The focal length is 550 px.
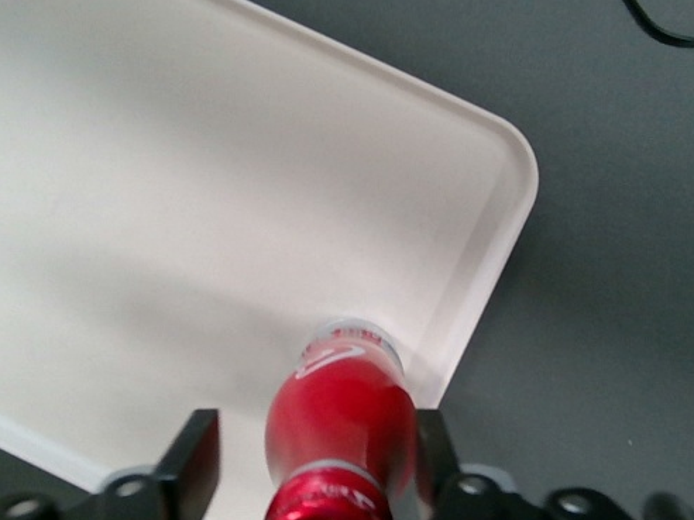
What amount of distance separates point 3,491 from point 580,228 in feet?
1.104

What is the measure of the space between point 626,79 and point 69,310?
32.2 centimetres

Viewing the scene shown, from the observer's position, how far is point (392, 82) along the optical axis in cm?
28.5

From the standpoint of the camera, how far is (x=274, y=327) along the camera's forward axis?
287 mm

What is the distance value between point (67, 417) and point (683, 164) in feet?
1.161

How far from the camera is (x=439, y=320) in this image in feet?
0.939

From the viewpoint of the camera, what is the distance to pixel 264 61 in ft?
0.941

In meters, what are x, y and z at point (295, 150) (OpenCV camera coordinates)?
(-0.027, -0.058, 0.287)

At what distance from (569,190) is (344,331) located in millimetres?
141

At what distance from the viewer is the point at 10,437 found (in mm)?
288

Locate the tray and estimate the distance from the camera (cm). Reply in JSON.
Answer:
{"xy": [99, 190], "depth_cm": 28.8}

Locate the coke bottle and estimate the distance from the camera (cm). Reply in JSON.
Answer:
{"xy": [340, 420], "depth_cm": 14.4}

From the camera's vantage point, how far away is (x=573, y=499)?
0.099 meters

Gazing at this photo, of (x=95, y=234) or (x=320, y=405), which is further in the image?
(x=95, y=234)

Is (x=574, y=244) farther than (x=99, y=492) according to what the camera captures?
Yes

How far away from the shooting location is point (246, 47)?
28.7cm

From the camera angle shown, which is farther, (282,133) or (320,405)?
(282,133)

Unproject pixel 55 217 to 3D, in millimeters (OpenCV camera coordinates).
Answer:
(-156, -23, 288)

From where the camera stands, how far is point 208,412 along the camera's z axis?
15.0cm
